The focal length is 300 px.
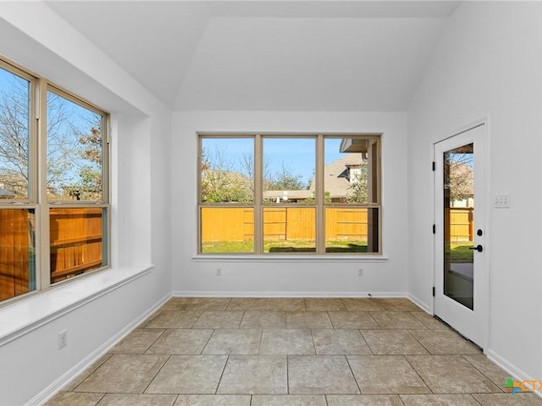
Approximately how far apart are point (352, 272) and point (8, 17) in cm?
434

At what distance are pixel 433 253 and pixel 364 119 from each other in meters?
2.10

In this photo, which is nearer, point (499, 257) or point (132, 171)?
point (499, 257)

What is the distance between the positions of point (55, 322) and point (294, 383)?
71.5 inches

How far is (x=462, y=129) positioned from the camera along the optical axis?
3.00 meters

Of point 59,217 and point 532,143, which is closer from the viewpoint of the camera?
point 532,143

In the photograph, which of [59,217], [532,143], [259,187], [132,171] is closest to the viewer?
[532,143]

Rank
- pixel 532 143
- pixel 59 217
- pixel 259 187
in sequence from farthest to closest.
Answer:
pixel 259 187 > pixel 59 217 > pixel 532 143

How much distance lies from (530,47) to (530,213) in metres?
1.25

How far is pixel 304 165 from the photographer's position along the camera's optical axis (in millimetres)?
4584

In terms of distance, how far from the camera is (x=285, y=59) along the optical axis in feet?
12.4

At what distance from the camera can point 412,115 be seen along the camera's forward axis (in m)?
4.18

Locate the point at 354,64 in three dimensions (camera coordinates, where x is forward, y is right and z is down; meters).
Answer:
(3.82, 1.07, -1.78)

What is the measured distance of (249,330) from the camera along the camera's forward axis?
10.6 ft

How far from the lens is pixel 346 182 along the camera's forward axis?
458 centimetres

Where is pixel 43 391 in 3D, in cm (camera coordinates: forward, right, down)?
(211, -156, 129)

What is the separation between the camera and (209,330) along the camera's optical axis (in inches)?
128

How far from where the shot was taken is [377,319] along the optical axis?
11.5 ft

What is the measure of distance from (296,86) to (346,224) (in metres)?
2.14

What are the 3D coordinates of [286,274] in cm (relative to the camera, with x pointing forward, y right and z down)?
(444, 24, 106)

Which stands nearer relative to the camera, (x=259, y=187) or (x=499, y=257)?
(x=499, y=257)

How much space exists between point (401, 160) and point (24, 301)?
4551 millimetres

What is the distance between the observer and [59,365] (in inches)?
89.2
